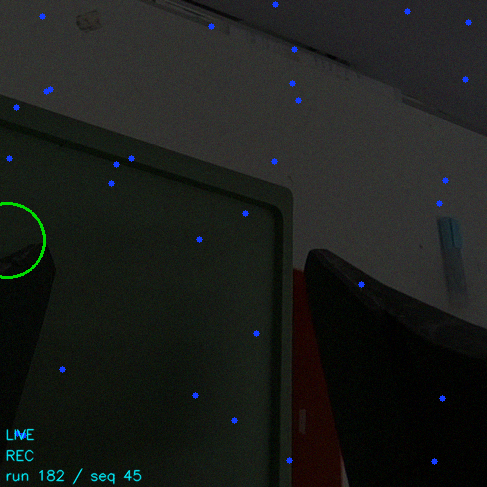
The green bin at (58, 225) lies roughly 4.2cm from the fingertips.
